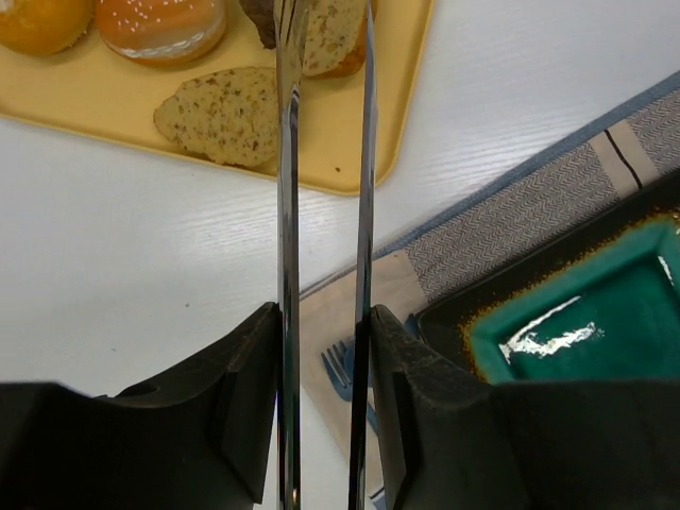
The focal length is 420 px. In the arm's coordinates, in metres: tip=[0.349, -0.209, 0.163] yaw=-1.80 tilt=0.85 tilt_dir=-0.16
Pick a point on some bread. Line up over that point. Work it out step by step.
Bread: at (220, 116)
Where the gripper would land: (348, 276)
Error right in the image ≈ -0.082 m
Error up in the image ≈ 0.105 m
Image right, in the arm's axes = (cos(yaw), sin(yaw)) = (cos(-1.80), sin(-1.80)) = (-0.227, -0.974)
Image up, in the arm's axes = (-sin(yaw), cos(yaw)) = (0.974, -0.227)
Move = error right × image right + error up × image up = -0.082 × (-0.227, -0.974) + 0.105 × (0.974, -0.227) = (0.121, 0.056) m
New position = tip + move = (0.349, -0.209) + (0.121, 0.056) = (0.470, -0.153) m
Distance to move = √(0.121² + 0.056²) = 0.133 m
Already lined up (within 0.02 m)? 0.133 ≥ 0.02, so no
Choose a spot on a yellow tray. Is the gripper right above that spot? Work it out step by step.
Yellow tray: at (86, 90)
Where the gripper would land: (348, 276)
Error right in the image ≈ -0.188 m
Error up in the image ≈ 0.132 m
Image right, in the arm's axes = (cos(yaw), sin(yaw)) = (cos(-1.80), sin(-1.80)) = (-0.227, -0.974)
Image up, in the arm's axes = (-sin(yaw), cos(yaw)) = (0.974, -0.227)
Move = error right × image right + error up × image up = -0.188 × (-0.227, -0.974) + 0.132 × (0.974, -0.227) = (0.171, 0.153) m
New position = tip + move = (0.349, -0.209) + (0.171, 0.153) = (0.520, -0.056) m
Distance to move = √(0.171² + 0.153²) = 0.229 m
Lined up (within 0.02 m)? 0.229 ≥ 0.02, so no
